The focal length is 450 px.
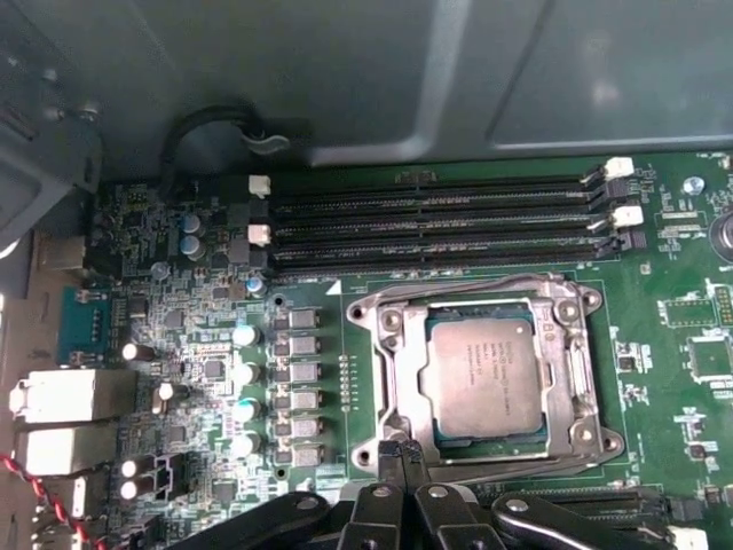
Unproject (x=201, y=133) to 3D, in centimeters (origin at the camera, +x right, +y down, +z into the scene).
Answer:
(-6.2, -5.5, 16.8)

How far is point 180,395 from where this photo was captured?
173mm

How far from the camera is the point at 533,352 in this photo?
172 mm

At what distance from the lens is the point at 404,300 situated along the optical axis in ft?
0.598

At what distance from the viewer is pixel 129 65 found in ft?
0.432

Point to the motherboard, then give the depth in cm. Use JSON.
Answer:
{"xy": [207, 379], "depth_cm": 18.0}

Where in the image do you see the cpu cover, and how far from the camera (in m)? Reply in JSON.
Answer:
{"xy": [395, 368], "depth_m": 0.174}

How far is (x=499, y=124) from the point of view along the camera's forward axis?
0.567ft

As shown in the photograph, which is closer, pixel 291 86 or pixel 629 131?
pixel 291 86

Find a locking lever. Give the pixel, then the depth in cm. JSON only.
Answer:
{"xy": [481, 282], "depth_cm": 18.1}

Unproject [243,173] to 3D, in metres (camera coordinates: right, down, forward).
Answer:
(-0.054, -0.047, 0.198)

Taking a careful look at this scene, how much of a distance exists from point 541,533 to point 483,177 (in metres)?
0.142

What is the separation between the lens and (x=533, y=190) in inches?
7.46

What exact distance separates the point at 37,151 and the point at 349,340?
120mm

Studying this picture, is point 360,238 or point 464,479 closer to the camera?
point 464,479

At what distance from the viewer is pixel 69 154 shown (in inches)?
5.66

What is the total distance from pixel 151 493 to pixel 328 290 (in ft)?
0.327

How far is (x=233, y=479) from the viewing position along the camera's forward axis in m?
0.172

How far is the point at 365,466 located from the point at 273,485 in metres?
0.036
